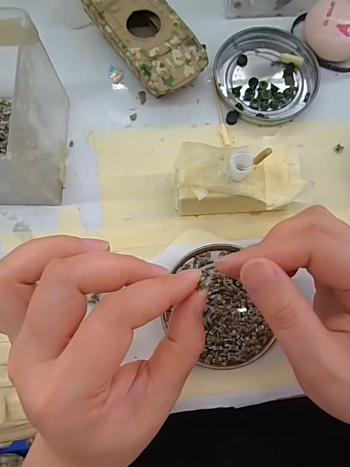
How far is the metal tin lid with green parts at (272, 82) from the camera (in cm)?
25.0
